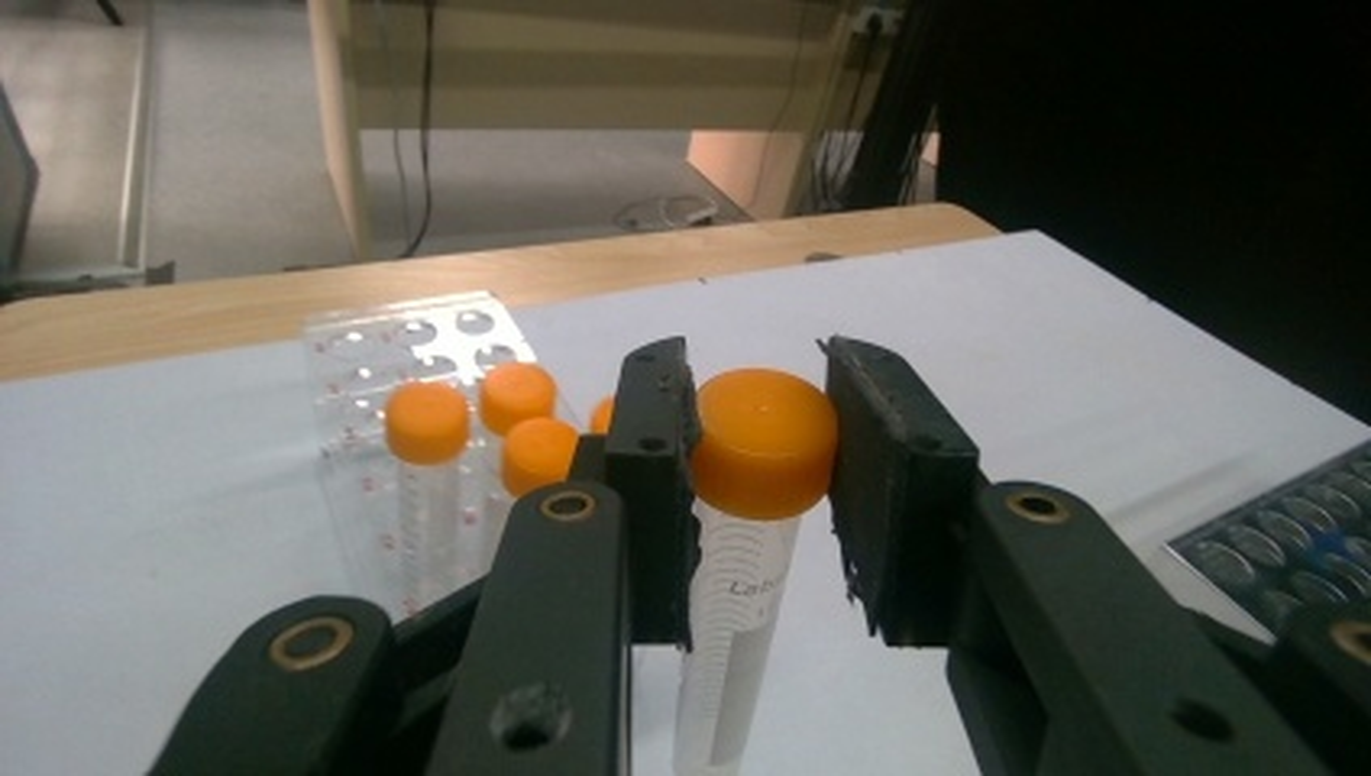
Comparing the orange screw cap seen at x=767, y=418 with the orange-capped tube seen at x=541, y=441, the object at greater depth is the orange-capped tube.
The breadth of the orange screw cap seen at x=767, y=418 is about 1.8 centimetres.
The direct distance between the orange-capped tube seen at x=541, y=441 and the orange screw cap seen at x=767, y=418 works out to 8.9 centimetres.
